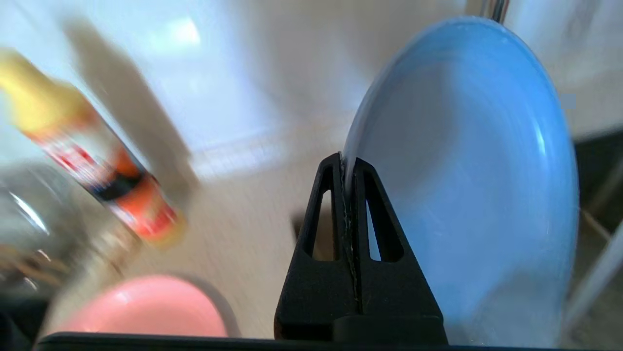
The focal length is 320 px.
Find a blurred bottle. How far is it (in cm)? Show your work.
Location: (97, 150)
Edges: (64, 168), (105, 122)
Apparent size = √((105 - 64)² + (168 - 122)²) = 62 px
Actual size ≈ 5.5 cm
Depth = focal length × actual size / apparent size = 320 × 5.5 / 62 = 28.4 cm
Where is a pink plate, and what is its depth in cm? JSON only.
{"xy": [146, 307], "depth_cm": 33.3}
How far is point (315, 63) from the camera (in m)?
0.380
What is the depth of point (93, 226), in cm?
38.7
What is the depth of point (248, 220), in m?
0.388
